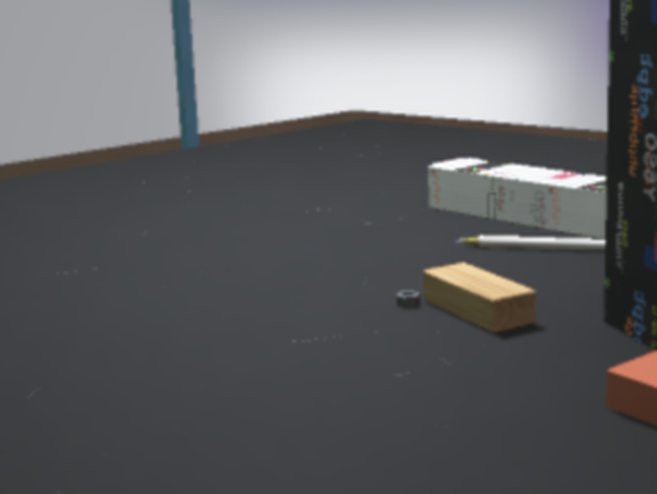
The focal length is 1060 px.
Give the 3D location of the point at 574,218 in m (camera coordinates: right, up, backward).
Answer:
(0.194, 0.022, -0.819)

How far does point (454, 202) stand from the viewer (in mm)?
914

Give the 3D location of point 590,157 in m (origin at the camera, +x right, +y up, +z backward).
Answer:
(0.293, 0.100, -1.161)

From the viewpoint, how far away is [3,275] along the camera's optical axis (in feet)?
2.559

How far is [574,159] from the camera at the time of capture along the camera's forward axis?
3.776 feet

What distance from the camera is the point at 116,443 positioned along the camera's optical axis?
489 mm

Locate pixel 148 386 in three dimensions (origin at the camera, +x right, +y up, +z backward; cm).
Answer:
(-9.1, -7.1, -55.4)

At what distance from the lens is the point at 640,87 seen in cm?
54.8

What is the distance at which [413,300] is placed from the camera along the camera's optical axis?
0.659 m

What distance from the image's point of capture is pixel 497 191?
34.41 inches

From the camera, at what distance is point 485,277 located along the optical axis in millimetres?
643

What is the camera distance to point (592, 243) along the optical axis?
0.767 meters
